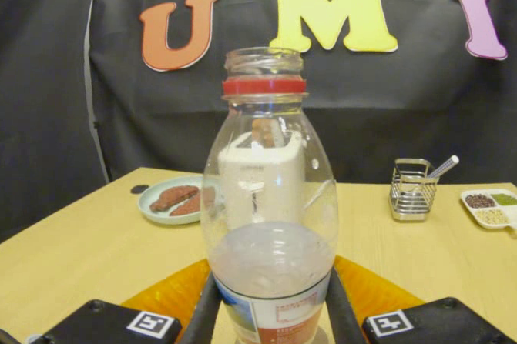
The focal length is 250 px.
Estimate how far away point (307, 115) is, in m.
0.63
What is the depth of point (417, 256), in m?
0.30
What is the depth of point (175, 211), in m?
0.47
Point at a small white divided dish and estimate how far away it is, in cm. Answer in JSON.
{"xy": [162, 217], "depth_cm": 42.9}
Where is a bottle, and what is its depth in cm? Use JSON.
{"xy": [269, 217], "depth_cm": 9.0}
